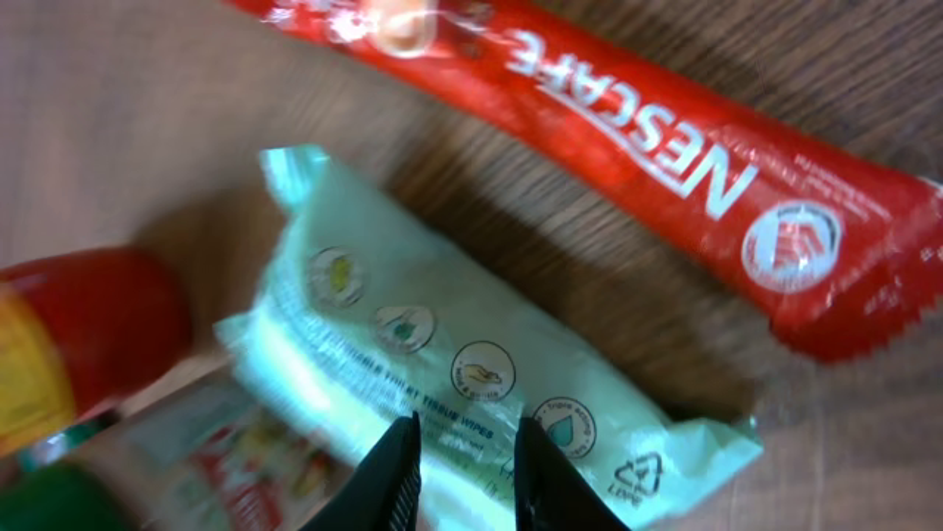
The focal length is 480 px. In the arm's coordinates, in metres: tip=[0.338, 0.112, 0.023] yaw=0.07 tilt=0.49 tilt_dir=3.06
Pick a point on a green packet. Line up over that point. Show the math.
Green packet: pixel (385, 332)
Where the gripper would land: (469, 435)
Offset right in the picture ≈ -0.021 m
Offset up in the picture ≈ 0.017 m
Picture right, in the arm's axes = (cos(yaw), sin(yaw)) = (cos(0.07), sin(0.07)) = (0.998, 0.070)
Picture up, in the arm's axes = (-sin(yaw), cos(yaw)) = (-0.070, 0.998)
Move = offset right * picture right + offset up * picture up = -0.021 * (0.998, 0.070) + 0.017 * (-0.070, 0.998) = (-0.022, 0.015) m
Goal = tip + move = (0.338, 0.112) + (-0.022, 0.015) = (0.316, 0.127) m
Distance to move = sqrt((-0.022)^2 + 0.015^2) = 0.027 m
Lined up before moving (within 0.02 m)? 0.027 >= 0.02, so no
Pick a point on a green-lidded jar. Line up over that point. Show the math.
Green-lidded jar: pixel (61, 500)
Where the gripper would land: (469, 435)
Offset right in the picture ≈ -0.101 m
Offset up in the picture ≈ -0.035 m
Picture right, in the arm's axes = (cos(yaw), sin(yaw)) = (cos(0.07), sin(0.07)) = (0.998, 0.070)
Picture up, in the arm's axes = (-sin(yaw), cos(yaw)) = (-0.070, 0.998)
Move = offset right * picture right + offset up * picture up = -0.101 * (0.998, 0.070) + (-0.035) * (-0.070, 0.998) = (-0.098, -0.042) m
Goal = tip + move = (0.338, 0.112) + (-0.098, -0.042) = (0.240, 0.070) m
Distance to move = sqrt((-0.098)^2 + (-0.042)^2) = 0.107 m
Lined up before moving (within 0.02 m)? 0.107 >= 0.02, so no
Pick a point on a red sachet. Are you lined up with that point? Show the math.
Red sachet: pixel (806, 223)
Where the gripper would land: (469, 435)
Offset right in the picture ≈ 0.049 m
Offset up in the picture ≈ 0.047 m
Picture right, in the arm's axes = (cos(yaw), sin(yaw)) = (cos(0.07), sin(0.07)) = (0.998, 0.070)
Picture up, in the arm's axes = (-sin(yaw), cos(yaw)) = (-0.070, 0.998)
Move = offset right * picture right + offset up * picture up = 0.049 * (0.998, 0.070) + 0.047 * (-0.070, 0.998) = (0.046, 0.050) m
Goal = tip + move = (0.338, 0.112) + (0.046, 0.050) = (0.384, 0.162) m
Distance to move = sqrt(0.046^2 + 0.050^2) = 0.068 m
Lined up (within 0.02 m)? 0.068 >= 0.02, so no
